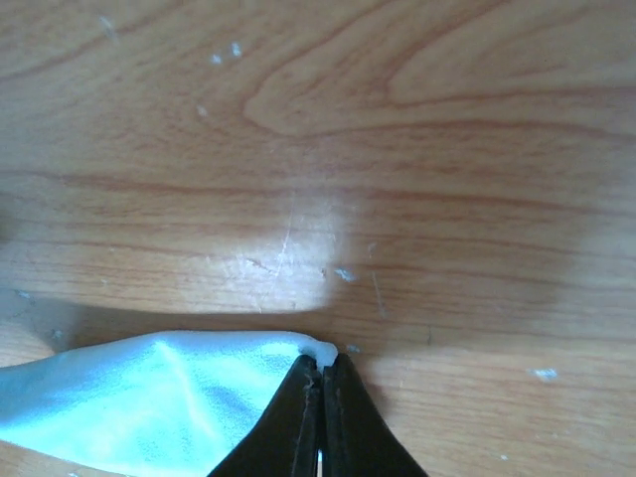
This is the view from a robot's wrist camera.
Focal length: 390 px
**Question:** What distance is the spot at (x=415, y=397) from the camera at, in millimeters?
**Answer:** 100 millimeters

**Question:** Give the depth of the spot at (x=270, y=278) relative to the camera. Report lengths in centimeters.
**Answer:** 9.2 centimeters

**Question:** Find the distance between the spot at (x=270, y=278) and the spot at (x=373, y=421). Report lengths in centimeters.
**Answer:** 4.1 centimeters

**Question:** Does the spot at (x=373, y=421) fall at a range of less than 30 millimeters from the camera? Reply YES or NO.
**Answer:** NO

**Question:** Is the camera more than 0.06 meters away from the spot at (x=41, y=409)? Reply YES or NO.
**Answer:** YES

